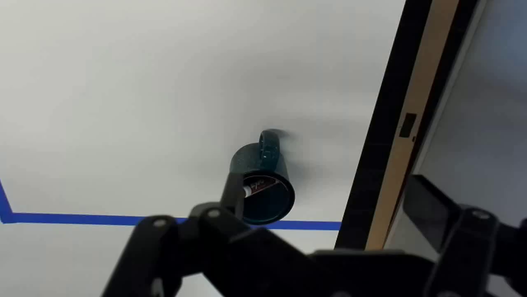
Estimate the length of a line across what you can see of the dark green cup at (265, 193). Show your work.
Real size ~ 12.8 cm
Endpoints: (252, 143), (273, 222)
Size in the image = sqrt((273 - 252)**2 + (222 - 143)**2) = 82 px
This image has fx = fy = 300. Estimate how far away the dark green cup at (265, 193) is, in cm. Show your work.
Distance = focal length * real size / size in the image = 300 * 12.8 / 82 = 46.8 cm
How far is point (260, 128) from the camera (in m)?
0.489
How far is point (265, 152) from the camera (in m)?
0.421
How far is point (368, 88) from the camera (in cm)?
46.5
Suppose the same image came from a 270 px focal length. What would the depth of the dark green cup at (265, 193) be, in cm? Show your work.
Distance = focal length * real size / size in the image = 270 * 12.8 / 82 = 42.1 cm
